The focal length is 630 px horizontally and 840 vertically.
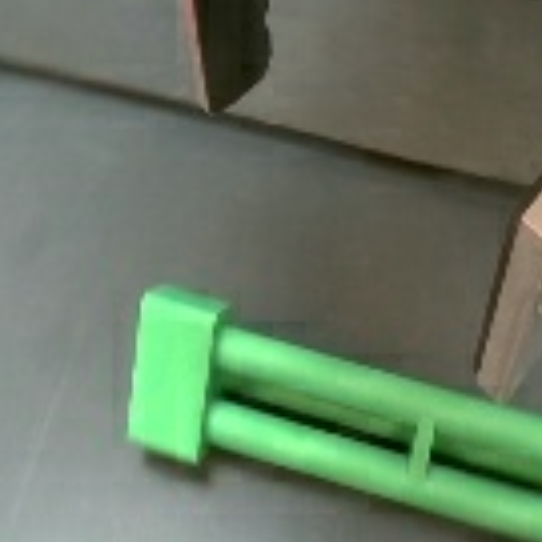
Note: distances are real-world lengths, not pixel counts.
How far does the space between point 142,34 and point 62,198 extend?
0.229 ft

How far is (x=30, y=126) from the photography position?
31.1 centimetres

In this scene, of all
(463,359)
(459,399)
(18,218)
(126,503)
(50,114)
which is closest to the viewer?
(459,399)

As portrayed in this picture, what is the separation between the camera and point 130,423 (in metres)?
0.214

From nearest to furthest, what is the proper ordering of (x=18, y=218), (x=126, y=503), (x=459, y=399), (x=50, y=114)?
1. (x=459, y=399)
2. (x=126, y=503)
3. (x=18, y=218)
4. (x=50, y=114)

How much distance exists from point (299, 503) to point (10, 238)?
0.503 ft

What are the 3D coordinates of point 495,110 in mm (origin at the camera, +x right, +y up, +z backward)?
(99, 53, -271)

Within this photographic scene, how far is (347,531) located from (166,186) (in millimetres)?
144

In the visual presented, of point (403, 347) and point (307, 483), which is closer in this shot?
point (307, 483)

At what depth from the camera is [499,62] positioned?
0.268m

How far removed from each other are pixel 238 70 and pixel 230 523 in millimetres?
118

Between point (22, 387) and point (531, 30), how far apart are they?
23.4cm

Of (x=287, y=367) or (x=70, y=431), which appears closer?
(x=287, y=367)

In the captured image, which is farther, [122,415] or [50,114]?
[50,114]

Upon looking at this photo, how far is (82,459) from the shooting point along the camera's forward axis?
0.228m

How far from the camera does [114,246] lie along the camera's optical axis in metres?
0.275

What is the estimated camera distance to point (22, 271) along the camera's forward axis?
27.1cm

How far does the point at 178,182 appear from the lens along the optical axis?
291mm

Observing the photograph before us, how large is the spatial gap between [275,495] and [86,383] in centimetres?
8.0

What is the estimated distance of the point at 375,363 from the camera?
24.3 cm

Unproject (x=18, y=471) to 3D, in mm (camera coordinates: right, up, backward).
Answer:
(-89, -54, -227)

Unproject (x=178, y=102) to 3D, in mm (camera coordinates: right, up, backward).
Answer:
(-43, 60, -307)

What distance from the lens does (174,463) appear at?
0.743 feet
